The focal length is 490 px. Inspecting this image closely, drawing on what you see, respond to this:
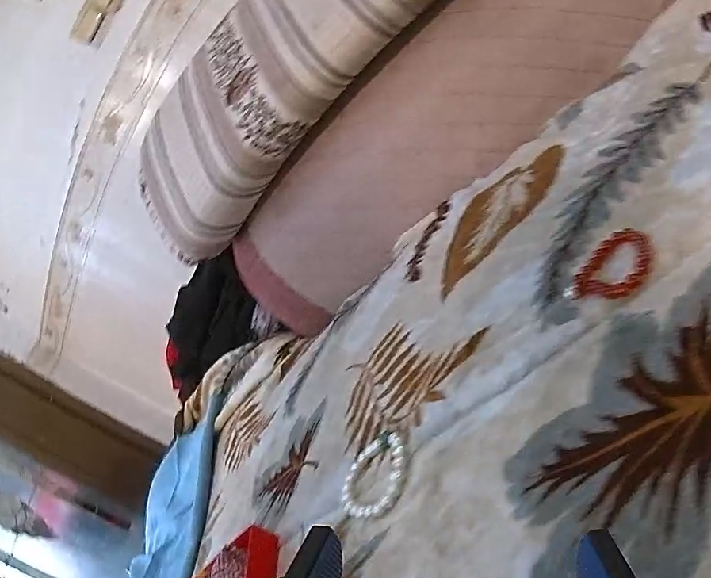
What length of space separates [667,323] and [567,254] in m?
0.105

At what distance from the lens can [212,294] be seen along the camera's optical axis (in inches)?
35.71

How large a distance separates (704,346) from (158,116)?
804 mm

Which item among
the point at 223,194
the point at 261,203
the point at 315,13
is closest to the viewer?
the point at 315,13

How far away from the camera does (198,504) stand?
65.4cm

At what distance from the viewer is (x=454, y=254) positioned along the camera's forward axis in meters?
0.417

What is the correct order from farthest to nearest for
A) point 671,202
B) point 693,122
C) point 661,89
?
point 661,89, point 693,122, point 671,202

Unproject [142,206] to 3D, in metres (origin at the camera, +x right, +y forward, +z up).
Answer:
(-0.476, 1.007, 0.203)

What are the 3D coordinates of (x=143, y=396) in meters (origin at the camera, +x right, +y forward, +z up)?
(-0.685, 1.423, -0.295)

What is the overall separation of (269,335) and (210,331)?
0.550 feet

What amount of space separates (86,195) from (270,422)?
0.769 metres

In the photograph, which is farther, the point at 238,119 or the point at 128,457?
the point at 128,457

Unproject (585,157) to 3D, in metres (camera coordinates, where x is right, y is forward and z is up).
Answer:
(0.169, 0.340, 0.111)

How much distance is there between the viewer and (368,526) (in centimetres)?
29.8

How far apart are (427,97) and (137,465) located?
130.1 cm

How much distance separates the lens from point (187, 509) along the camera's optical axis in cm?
72.1

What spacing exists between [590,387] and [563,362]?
0.091 feet

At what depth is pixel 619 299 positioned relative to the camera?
226 millimetres

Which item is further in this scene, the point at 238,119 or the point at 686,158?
the point at 238,119

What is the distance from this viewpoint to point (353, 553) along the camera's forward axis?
0.295 meters

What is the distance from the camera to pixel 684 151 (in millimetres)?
240

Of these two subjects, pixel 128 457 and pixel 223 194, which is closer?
pixel 223 194

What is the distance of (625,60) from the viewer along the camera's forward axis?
403mm
